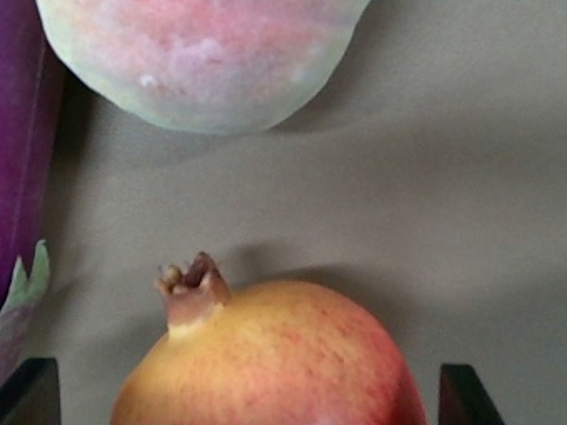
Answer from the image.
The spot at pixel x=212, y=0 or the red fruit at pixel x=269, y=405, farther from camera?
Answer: red fruit at pixel x=269, y=405
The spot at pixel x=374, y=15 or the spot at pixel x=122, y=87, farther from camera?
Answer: spot at pixel x=374, y=15
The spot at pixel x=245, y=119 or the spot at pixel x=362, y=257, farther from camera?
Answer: spot at pixel x=362, y=257
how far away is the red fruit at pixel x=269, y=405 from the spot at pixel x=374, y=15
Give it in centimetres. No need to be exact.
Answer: 10
